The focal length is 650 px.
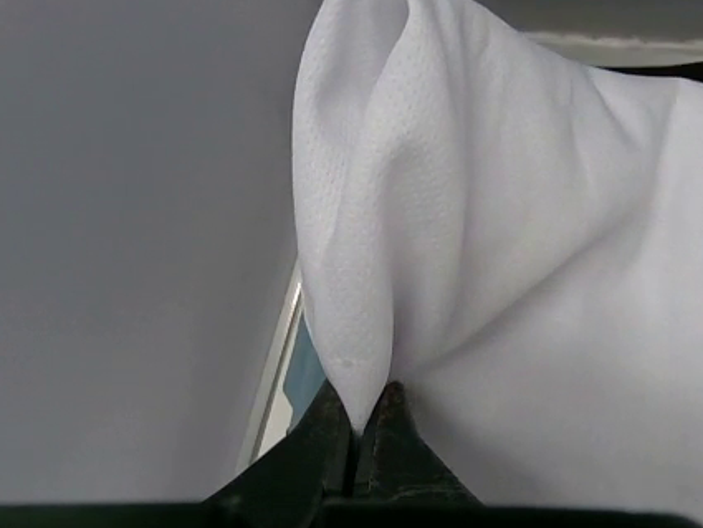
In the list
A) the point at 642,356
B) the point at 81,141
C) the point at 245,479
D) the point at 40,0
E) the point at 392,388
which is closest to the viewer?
the point at 245,479

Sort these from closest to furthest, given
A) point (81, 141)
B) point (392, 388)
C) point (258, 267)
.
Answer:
point (392, 388), point (81, 141), point (258, 267)

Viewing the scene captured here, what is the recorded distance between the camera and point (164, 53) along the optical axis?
13.75 inches

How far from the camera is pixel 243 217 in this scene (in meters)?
0.419

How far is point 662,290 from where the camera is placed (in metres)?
0.208

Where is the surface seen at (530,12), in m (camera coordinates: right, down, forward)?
(0.096, -0.133, 0.352)

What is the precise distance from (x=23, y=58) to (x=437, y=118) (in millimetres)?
231

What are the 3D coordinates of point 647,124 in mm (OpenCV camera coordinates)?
(99, -46, 216)

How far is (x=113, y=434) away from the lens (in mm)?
365

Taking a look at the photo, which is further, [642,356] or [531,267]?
[642,356]

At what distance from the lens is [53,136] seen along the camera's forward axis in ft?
1.010

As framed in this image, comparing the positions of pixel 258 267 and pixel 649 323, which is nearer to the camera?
pixel 649 323

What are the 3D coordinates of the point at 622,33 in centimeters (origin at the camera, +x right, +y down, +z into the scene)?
(14.0, -11.8, 33.7)

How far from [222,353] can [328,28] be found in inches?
12.29

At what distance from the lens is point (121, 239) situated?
34.7 centimetres

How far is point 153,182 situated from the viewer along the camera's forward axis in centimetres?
35.7

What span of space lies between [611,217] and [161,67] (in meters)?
0.247

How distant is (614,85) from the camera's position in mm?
216

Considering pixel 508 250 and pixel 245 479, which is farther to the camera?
pixel 508 250

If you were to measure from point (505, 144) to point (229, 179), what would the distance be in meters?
0.260

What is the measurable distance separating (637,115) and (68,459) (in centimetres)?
31.5

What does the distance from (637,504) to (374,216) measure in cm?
14.1

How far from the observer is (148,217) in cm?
35.9
